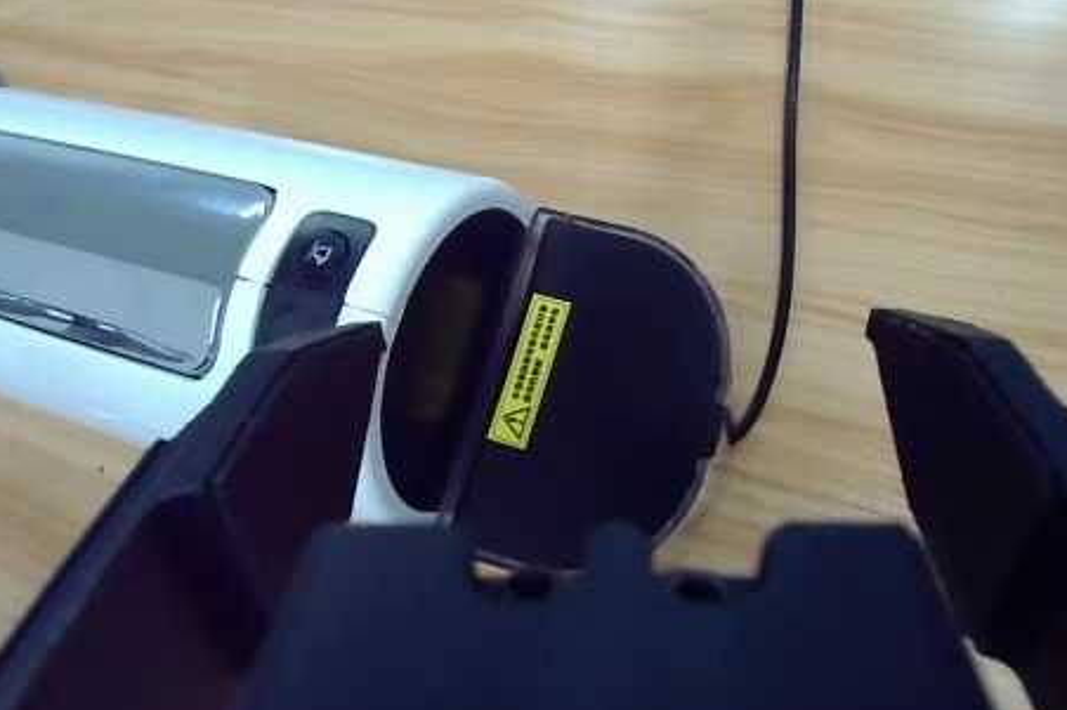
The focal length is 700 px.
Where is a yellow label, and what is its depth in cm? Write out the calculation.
Position in the image: (513, 421)
Edges: (505, 445), (553, 299)
Span in the image = √((553 − 505)² + (445 − 299)²) = 154 px
Real span ≈ 4.5 cm
Distance from the camera = focal length × real span ÷ span in the image = 700 × 4.5 ÷ 154 = 20.5 cm
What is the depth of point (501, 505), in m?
0.20
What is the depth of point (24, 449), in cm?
44.0
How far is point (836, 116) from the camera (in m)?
0.38
